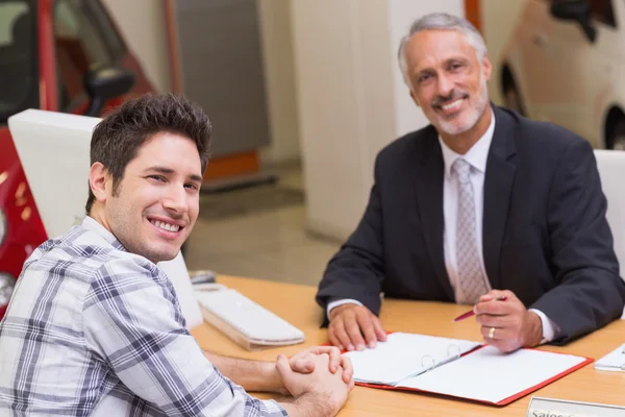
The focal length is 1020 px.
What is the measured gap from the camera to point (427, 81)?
2.77 meters

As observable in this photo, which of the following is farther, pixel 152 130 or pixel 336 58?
pixel 336 58

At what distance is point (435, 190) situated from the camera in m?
2.77

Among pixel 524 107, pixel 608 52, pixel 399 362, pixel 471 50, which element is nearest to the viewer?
pixel 399 362

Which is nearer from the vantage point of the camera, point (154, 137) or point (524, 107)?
point (154, 137)

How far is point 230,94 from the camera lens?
28.9ft

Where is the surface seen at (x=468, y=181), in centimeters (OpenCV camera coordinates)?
(42, -7, 272)

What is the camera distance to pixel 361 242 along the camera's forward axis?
2.83 m

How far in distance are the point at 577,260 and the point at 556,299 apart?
0.67 feet

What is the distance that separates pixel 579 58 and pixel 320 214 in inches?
75.7

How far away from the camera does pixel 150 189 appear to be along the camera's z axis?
1.67m

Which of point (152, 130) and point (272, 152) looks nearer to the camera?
point (152, 130)

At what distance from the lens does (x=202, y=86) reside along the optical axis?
28.3 feet

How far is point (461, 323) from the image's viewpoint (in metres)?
2.38

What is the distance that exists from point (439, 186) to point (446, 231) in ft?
0.42

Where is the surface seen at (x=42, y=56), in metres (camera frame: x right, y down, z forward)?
(-1.19, -0.67, 4.49)

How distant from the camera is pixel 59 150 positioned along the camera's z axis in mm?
2340

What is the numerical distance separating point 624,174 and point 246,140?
255 inches

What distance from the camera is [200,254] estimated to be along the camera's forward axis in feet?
21.6

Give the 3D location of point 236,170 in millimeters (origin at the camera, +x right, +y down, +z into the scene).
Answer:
(-674, -339, 9094)

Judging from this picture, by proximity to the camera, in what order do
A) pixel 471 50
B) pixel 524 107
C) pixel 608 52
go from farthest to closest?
pixel 524 107 > pixel 608 52 > pixel 471 50

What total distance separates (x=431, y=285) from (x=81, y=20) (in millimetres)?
2864

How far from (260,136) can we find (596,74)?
147 inches
